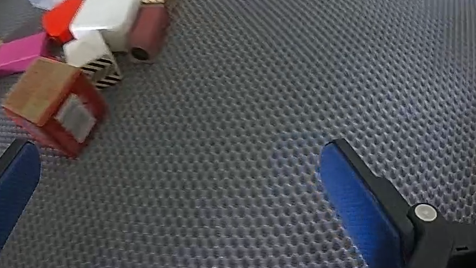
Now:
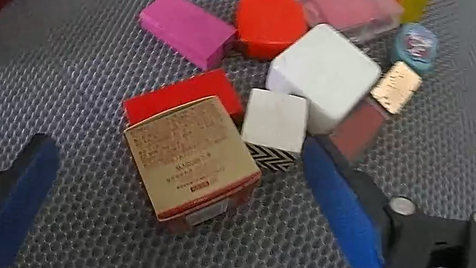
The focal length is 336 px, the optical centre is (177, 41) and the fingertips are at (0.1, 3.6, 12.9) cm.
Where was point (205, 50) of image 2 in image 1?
[34, 53]
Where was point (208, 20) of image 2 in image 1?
[28, 39]
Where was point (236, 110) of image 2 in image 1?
[60, 60]
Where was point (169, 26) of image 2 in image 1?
[9, 59]
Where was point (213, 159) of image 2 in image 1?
[52, 79]
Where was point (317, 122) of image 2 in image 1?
[116, 38]
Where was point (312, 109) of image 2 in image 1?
[104, 33]
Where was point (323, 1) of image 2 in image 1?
out of view
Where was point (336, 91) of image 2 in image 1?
[114, 14]
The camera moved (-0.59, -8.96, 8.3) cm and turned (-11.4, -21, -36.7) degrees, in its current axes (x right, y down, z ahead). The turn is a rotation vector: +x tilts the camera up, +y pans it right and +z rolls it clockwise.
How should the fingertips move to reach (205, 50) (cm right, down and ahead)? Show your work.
Same point in image 1: (34, 53)
Lens distortion: small
Without the rotation = (34, 53) rotated by (11.4, 21, 36.7) degrees = (196, -56)
Disparity in y = -56 - 50 = -106 px
Pixels from centre = -56 - 41 = -97 px
Depth = (focal length * move down - pixels from centre * move ahead) / disparity = (336 * (-8.96) - (-97) * 8.3) / (-106) = (-3010.56 - (-805.1)) / (-106) = -2205.46 / (-106) = 20.8 cm
Right of the camera = (x - centre x) * depth / focal length = (205 - 177) * 20.8 / 336 = 1.7 cm
Down from the camera = (y - centre y) * depth / focal length = (50 - 41) * 20.8 / 336 = 0.6 cm
From the fingertips = (right, down, depth) - fingertips = (1.7, 0.6, 20.8) - (0.1, 3.6, 12.9) = (1.6, -3.0, 7.9) cm
Between the fingers? no
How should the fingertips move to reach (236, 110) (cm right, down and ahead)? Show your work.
Same point in image 1: (60, 60)
Lens distortion: small
Without the rotation = (60, 60) rotated by (11.4, 21, 36.7) degrees = (211, -37)
Disparity in y = -37 - 110 = -147 px
Pixels from centre = -37 - 41 = -78 px
Depth = (focal length * move down - pixels from centre * move ahead) / disparity = (336 * (-8.96) - (-78) * 8.3) / (-147) = (-3010.56 - (-647.4)) / (-147) = -2363.16 / (-147) = 16.1 cm
Right of the camera = (x - centre x) * depth / focal length = (236 - 177) * 16.1 / 336 = 2.8 cm
Down from the camera = (y - centre y) * depth / focal length = (110 - 41) * 16.1 / 336 = 3.3 cm
From the fingertips = (right, down, depth) - fingertips = (2.8, 3.3, 16.1) - (0.1, 3.6, 12.9) = (2.7, -0.3, 3.2) cm
Between the fingers? no
